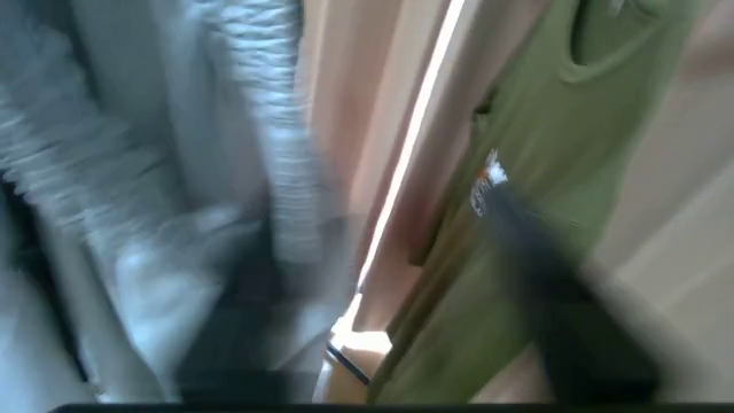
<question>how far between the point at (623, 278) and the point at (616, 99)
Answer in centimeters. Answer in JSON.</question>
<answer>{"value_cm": 26.6}</answer>
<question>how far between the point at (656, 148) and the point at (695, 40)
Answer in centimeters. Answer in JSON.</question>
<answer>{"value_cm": 11.3}</answer>
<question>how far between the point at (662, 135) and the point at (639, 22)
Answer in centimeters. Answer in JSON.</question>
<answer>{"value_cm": 12.6}</answer>
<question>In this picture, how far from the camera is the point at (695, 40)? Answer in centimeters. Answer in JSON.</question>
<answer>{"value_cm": 34.5}</answer>
